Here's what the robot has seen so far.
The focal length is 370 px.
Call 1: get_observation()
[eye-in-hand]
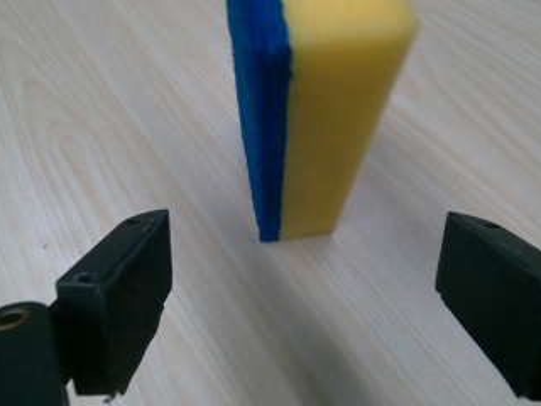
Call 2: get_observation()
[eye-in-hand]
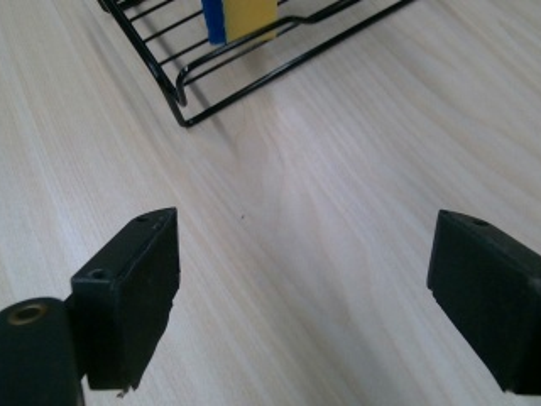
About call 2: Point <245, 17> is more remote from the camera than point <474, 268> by 0.107m.
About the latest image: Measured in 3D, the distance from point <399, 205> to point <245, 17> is 0.125m.
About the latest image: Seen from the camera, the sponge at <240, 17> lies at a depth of 0.188m.
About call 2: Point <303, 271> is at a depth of 0.182m.
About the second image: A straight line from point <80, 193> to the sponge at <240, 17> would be 0.128m long.
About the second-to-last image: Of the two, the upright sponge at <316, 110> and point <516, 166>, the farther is point <516, 166>.
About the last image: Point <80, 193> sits 0.201m from the camera.
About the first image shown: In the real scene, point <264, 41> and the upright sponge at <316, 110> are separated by 0.023m, point to point.
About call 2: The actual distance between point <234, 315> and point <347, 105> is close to 0.132m.
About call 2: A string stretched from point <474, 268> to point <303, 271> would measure 0.106m.
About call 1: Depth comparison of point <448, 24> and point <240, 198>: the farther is point <448, 24>.
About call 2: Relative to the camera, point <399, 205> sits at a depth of 0.192m.
